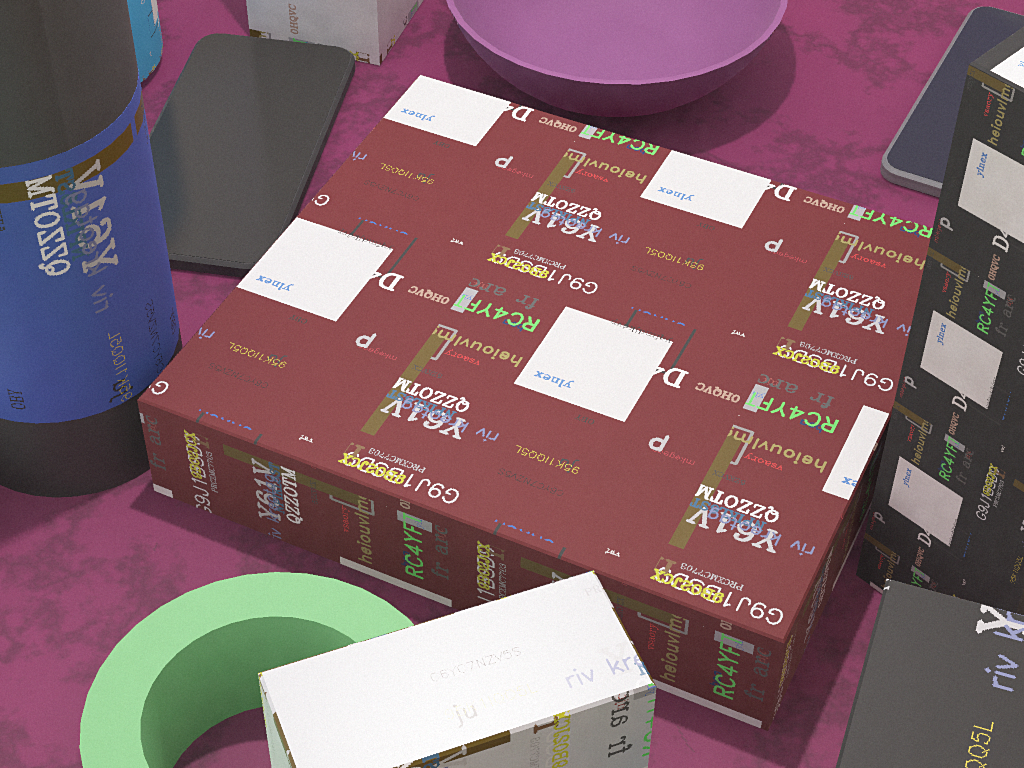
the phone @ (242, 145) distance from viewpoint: 829 millimetres.
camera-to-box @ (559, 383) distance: 669 millimetres.
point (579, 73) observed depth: 876 millimetres.
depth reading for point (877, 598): 665 millimetres.
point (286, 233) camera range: 724 millimetres.
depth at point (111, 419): 675 millimetres.
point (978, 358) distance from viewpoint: 569 millimetres.
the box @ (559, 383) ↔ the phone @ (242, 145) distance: 235 millimetres.
